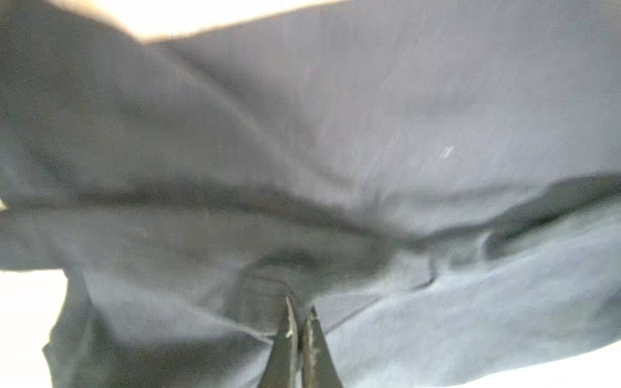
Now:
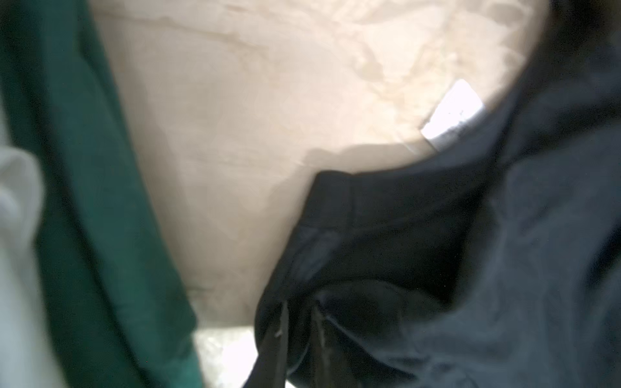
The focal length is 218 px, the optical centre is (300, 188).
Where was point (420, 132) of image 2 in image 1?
out of view
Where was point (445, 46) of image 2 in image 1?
out of view
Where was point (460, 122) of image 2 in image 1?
out of view
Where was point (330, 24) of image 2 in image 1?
out of view
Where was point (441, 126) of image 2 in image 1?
out of view
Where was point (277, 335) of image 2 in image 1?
on the gripper
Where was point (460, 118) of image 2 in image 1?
out of view
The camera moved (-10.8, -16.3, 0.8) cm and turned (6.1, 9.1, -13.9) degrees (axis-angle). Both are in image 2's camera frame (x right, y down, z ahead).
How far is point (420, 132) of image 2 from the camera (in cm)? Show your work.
Match in image 1: out of view, so can't triangulate
Depth: about 10.1 cm
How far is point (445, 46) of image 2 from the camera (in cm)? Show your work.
Match in image 1: out of view, so can't triangulate
Depth: about 9.9 cm
